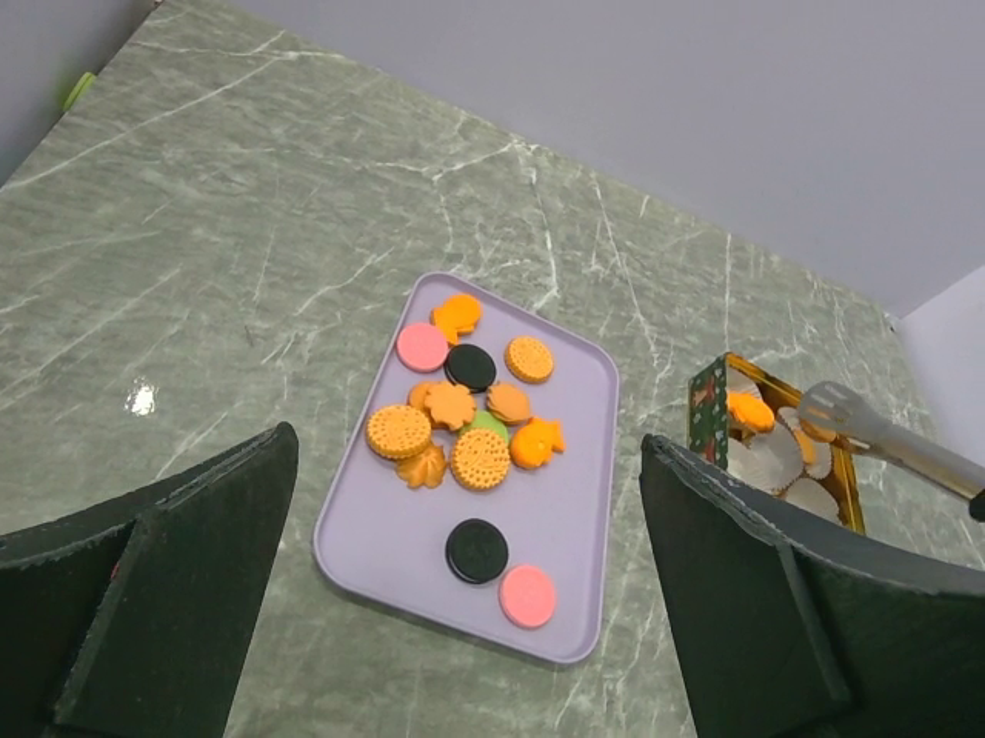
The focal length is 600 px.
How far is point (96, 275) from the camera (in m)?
0.43
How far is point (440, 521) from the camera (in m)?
0.45
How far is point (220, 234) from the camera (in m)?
0.50
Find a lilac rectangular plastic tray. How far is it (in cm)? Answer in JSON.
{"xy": [380, 531], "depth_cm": 42.3}
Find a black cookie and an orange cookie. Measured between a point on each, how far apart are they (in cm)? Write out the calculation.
Black cookie: at (477, 552), depth ≈ 43.3 cm
Orange cookie: at (480, 454), depth ≈ 47.1 cm
Difference in the image plane ≈ 6.6 cm
Depth difference = 47.1 - 43.3 = 3.8 cm
Straight-line distance = √(difference in the image plane² + depth difference²) = √(6.6² + 3.8²) = 7.6 cm
